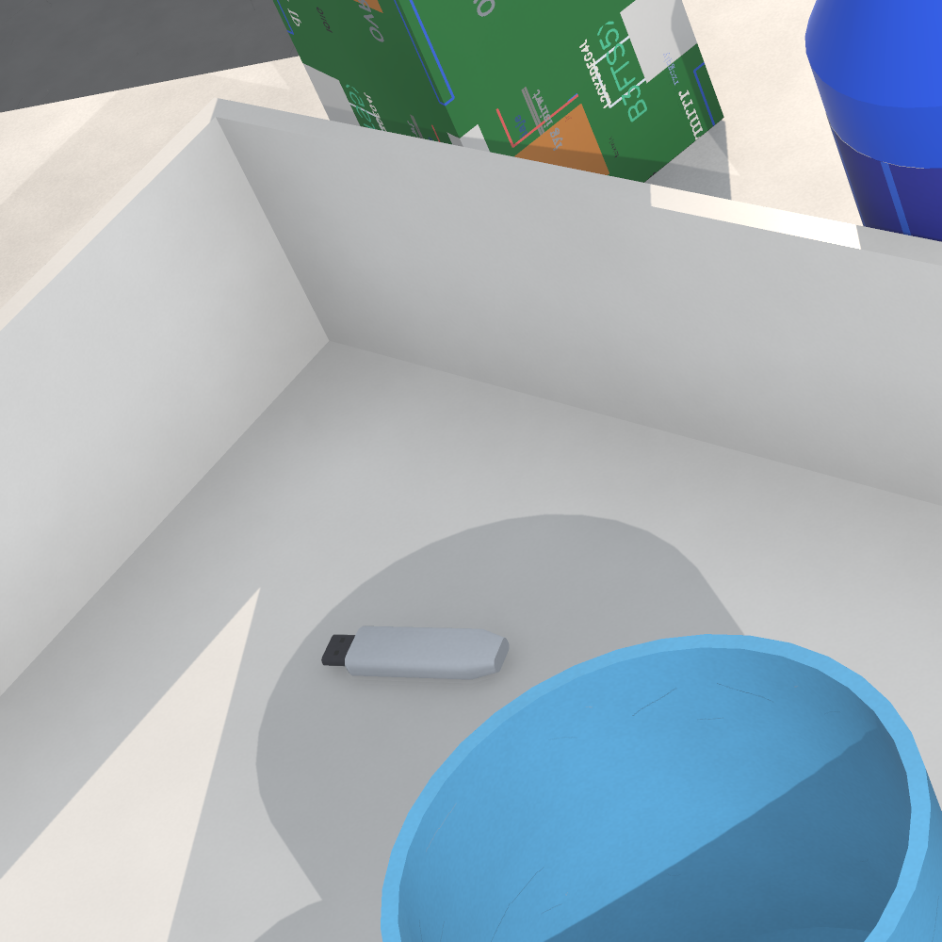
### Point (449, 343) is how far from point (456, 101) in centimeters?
5.7 centimetres.

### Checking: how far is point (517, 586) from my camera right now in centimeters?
62.0 centimetres.

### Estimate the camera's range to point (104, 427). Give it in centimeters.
66.0 centimetres.

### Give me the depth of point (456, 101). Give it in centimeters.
67.0 centimetres.

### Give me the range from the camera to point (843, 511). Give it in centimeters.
60.2 centimetres.

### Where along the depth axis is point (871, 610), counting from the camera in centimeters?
57.8 centimetres.

